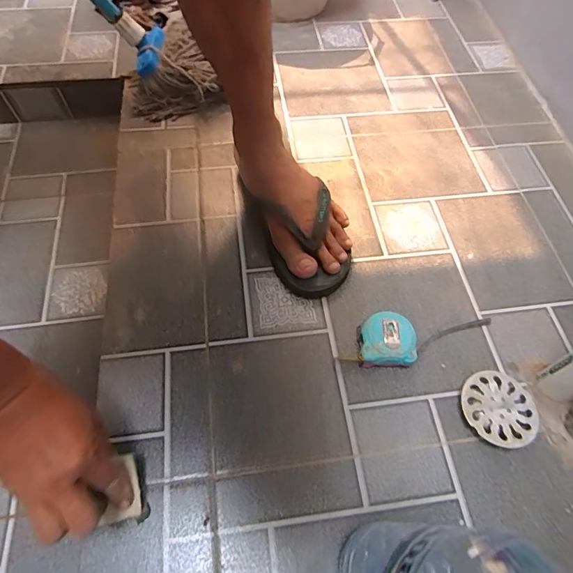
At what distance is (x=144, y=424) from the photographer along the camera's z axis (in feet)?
1.502

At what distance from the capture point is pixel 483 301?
553 mm

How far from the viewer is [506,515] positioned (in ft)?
1.406

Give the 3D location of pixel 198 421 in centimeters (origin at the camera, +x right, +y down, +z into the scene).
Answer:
(-10.0, 15.3, 46.5)

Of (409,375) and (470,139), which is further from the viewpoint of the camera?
(470,139)

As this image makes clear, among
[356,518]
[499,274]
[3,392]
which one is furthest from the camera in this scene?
[499,274]

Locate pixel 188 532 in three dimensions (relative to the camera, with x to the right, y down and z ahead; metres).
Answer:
(-0.098, 0.246, 0.411)

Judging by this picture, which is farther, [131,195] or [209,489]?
[131,195]

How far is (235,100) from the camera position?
1.647 ft

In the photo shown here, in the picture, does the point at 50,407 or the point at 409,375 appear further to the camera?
the point at 409,375

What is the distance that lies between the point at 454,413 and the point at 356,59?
68.7 cm

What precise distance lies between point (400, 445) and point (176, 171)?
1.664 feet

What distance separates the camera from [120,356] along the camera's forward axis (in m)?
0.494

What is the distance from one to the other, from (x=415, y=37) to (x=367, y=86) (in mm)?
200

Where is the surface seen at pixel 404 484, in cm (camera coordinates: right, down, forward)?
(12.7, 21.3, 44.0)

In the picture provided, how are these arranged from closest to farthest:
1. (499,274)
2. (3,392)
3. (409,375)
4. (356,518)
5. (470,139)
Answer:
1. (3,392)
2. (356,518)
3. (409,375)
4. (499,274)
5. (470,139)

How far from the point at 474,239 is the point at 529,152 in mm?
226

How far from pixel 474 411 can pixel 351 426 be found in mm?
141

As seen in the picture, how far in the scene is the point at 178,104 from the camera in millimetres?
705

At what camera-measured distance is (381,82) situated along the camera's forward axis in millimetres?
774

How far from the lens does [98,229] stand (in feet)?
2.236

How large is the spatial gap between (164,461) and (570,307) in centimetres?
55.8

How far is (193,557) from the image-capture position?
0.401 metres
